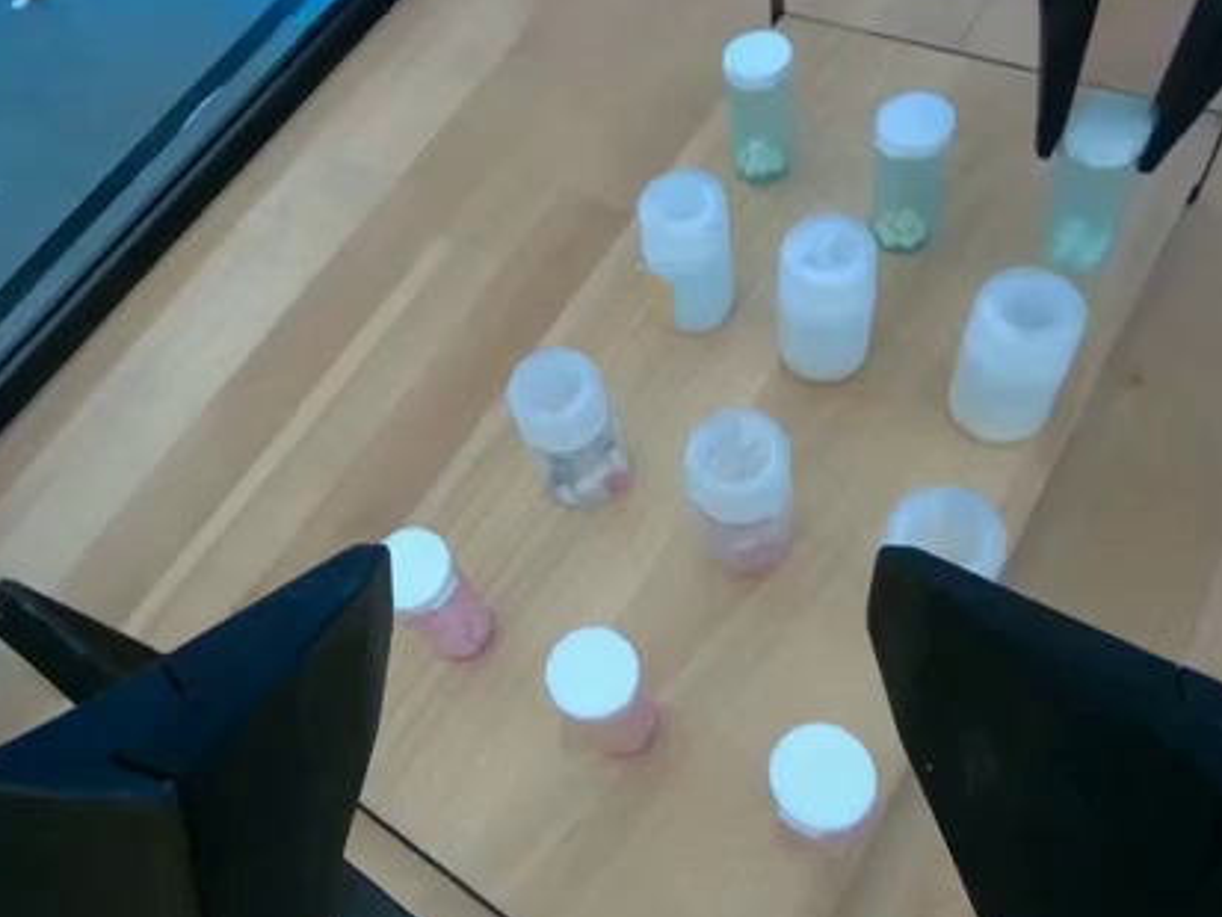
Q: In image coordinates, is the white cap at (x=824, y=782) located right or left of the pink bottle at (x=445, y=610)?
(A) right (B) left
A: (A)
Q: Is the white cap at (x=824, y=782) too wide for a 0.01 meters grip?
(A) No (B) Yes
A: (B)
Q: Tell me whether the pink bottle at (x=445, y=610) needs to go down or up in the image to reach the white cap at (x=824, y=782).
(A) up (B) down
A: (B)
